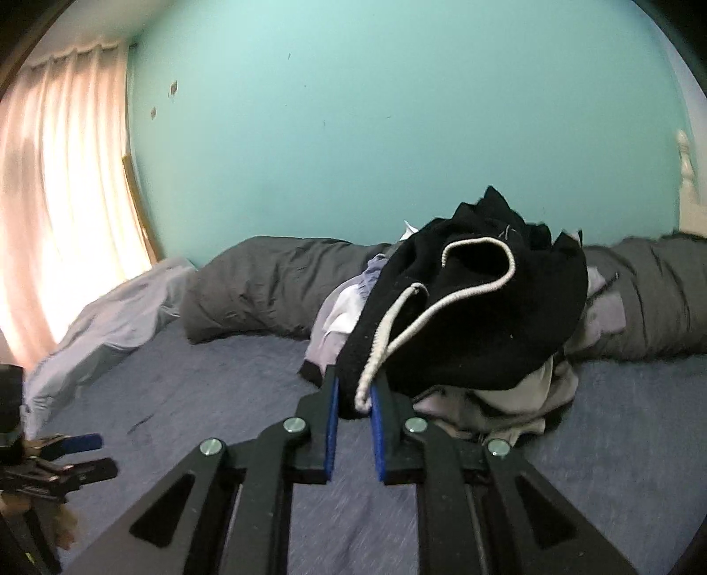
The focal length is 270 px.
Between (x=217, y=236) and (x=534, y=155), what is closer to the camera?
(x=534, y=155)

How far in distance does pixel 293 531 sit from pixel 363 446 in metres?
0.183

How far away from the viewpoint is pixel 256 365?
0.642 m

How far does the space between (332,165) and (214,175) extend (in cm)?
61.5

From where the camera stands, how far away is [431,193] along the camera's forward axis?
75.8cm

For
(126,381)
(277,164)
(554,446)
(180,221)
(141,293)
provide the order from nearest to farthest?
(554,446), (126,381), (277,164), (141,293), (180,221)

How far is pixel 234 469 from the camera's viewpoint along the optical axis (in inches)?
2.53

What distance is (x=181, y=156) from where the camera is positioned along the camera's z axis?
3.481 ft

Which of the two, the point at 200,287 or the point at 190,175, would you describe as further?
the point at 190,175

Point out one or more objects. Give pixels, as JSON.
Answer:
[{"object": "pale drawstring", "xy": [398, 341]}, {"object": "black garment", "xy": [477, 319]}]

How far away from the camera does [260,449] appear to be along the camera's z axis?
6.8 cm

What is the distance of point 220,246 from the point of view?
1217mm

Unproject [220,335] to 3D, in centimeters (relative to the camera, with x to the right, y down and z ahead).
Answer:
(-41.9, 9.7, 79.1)

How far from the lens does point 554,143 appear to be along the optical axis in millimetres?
513

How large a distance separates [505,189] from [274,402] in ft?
2.695

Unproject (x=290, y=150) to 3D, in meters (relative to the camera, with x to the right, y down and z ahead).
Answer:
(-0.223, -0.561, 0.859)

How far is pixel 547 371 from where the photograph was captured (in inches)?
12.69

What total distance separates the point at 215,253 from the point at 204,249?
94mm
